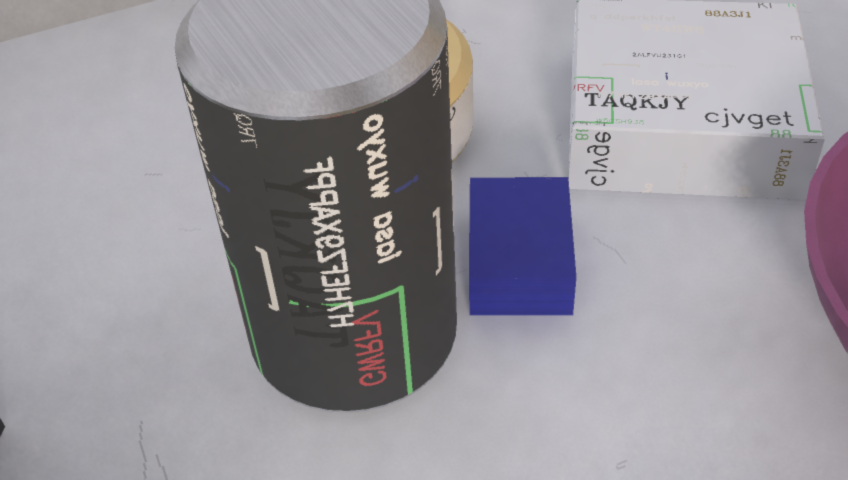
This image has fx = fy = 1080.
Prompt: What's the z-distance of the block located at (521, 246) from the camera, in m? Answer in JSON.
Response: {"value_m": 0.345}

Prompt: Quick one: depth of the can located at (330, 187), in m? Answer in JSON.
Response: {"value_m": 0.255}

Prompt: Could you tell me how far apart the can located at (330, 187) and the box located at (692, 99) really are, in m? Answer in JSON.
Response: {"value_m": 0.170}

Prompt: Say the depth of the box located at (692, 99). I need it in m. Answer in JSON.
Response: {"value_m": 0.375}

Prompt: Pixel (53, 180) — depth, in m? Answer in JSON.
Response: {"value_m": 0.405}

